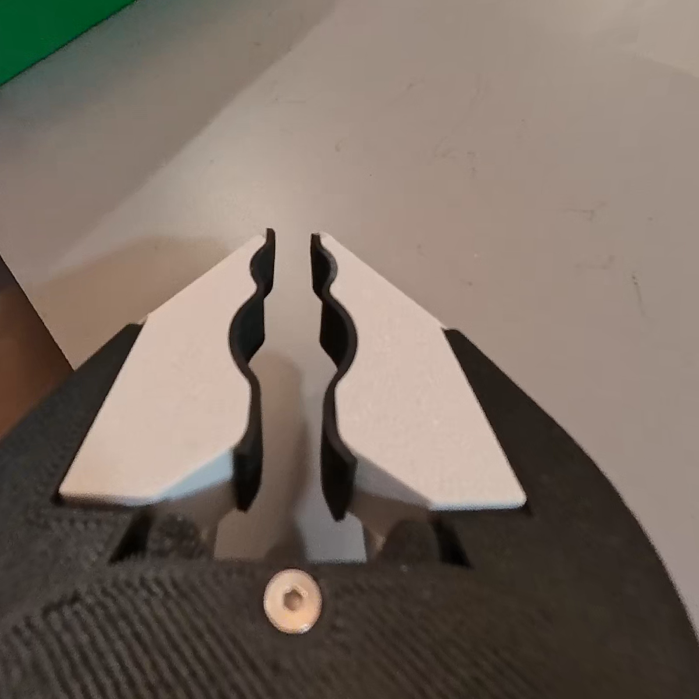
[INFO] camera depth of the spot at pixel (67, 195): 0.219 m
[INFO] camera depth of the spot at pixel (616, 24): 0.259 m
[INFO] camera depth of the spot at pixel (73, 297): 0.194 m
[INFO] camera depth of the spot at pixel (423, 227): 0.205 m
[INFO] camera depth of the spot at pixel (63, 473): 0.066 m
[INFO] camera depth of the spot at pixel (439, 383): 0.086 m
